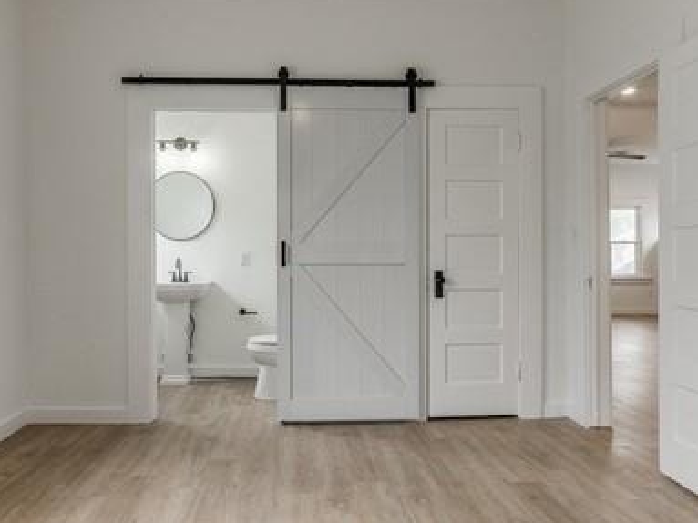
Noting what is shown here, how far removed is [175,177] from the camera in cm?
522

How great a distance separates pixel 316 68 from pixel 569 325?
7.62 ft

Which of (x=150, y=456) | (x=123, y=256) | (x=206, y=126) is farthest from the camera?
(x=206, y=126)

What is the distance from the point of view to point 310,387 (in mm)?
3933

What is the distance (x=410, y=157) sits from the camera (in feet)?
13.3

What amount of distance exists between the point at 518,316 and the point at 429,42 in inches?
73.5

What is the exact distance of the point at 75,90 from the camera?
12.2 ft

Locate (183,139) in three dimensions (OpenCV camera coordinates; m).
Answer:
(-1.45, -1.07, 5.19)

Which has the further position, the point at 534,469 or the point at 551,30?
the point at 551,30

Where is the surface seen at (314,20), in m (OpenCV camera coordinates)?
(-0.24, -1.56, 3.97)

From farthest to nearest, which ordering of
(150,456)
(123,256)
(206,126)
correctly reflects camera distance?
1. (206,126)
2. (123,256)
3. (150,456)

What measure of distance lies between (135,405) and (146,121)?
1.82 m

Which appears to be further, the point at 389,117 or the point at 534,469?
the point at 389,117

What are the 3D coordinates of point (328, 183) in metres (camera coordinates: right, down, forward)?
(-0.14, -0.50, 3.95)

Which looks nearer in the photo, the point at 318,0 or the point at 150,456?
the point at 150,456

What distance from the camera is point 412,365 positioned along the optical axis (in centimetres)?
405

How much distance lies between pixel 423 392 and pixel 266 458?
1257mm

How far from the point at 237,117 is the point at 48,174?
78.2 inches

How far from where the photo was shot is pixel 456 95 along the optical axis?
13.5ft

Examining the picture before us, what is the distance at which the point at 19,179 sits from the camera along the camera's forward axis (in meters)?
3.55

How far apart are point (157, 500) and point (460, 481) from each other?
4.58 feet

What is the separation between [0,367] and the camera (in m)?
3.32

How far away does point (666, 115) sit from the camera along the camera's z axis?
313 centimetres
